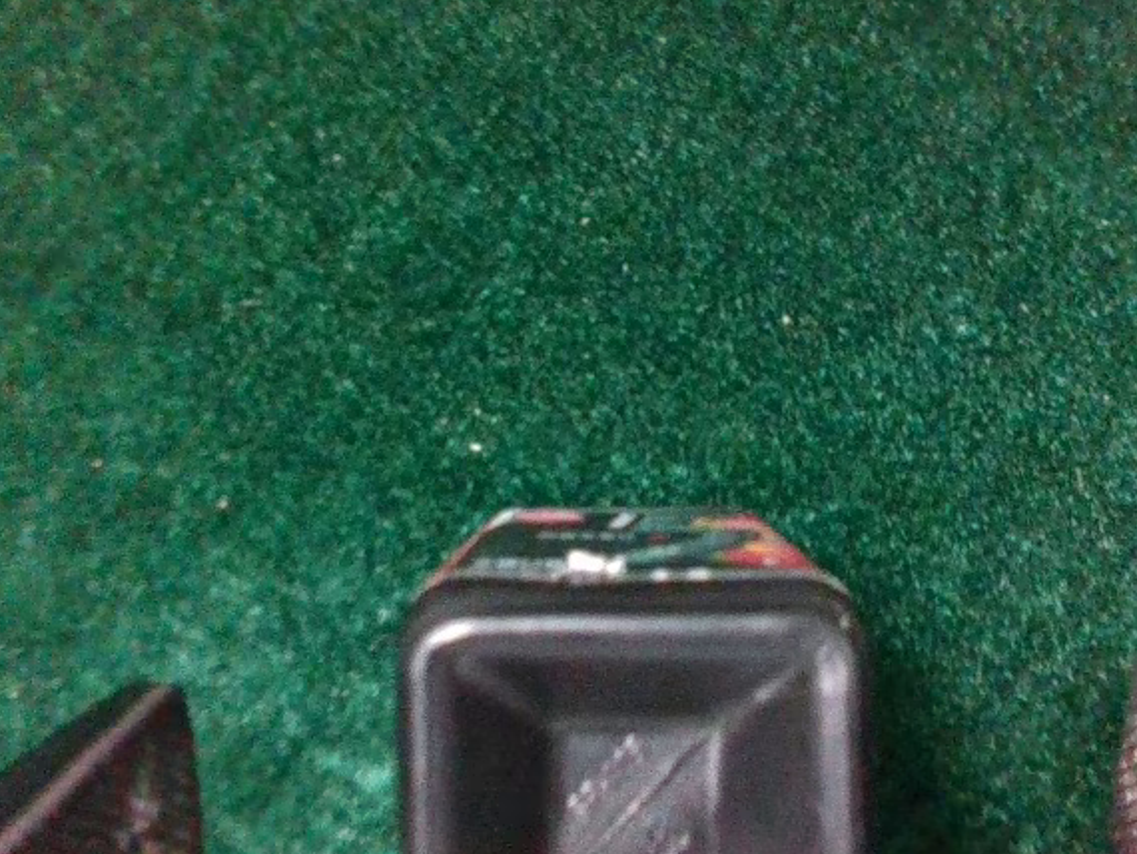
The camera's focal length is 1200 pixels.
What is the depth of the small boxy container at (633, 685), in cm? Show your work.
True size ≈ 3.7 cm
Edge pixels: (401, 714), (862, 714)
Size in pixels = 862 − 401 = 461 px
Depth = focal length × true size ÷ size in pixels = 1200 × 3.7 ÷ 461 = 9.6 cm
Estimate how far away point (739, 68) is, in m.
0.173
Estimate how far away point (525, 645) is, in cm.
9.6
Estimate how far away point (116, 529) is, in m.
0.174
